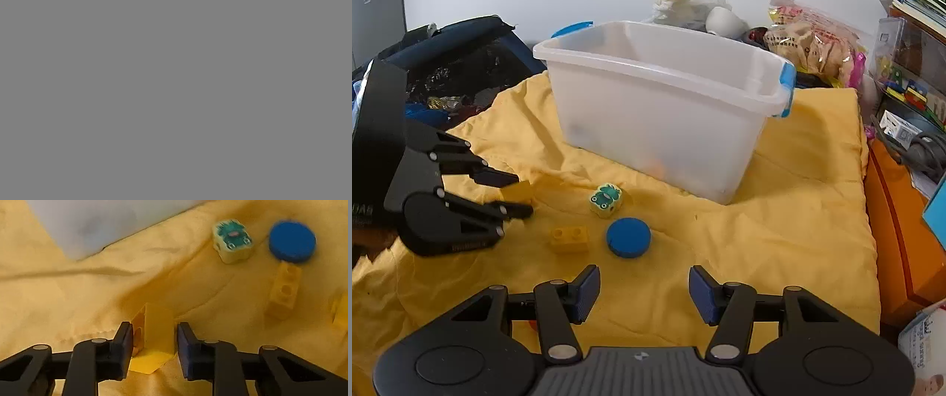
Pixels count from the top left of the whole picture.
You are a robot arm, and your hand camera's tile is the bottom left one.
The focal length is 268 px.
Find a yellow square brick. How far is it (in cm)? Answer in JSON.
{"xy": [155, 326], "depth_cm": 13.8}
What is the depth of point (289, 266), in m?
0.153
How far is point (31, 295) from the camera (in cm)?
20.2
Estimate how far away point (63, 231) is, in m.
0.210
